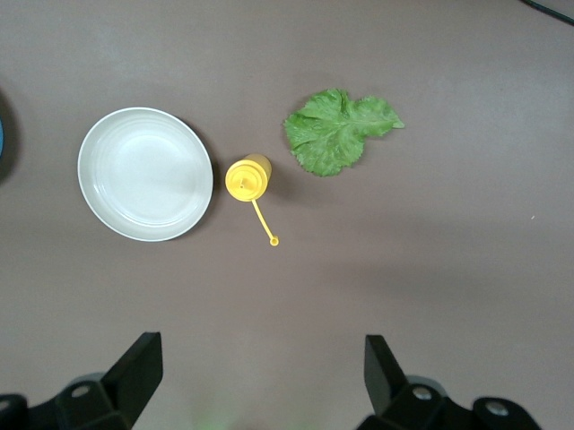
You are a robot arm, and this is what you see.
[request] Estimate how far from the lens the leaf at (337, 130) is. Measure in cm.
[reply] 50.7
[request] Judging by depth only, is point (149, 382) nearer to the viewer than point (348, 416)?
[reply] yes
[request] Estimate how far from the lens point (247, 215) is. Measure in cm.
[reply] 54.6
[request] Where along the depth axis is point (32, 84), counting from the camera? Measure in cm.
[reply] 49.8
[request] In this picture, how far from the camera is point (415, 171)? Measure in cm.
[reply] 52.9
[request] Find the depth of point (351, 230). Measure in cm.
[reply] 55.2
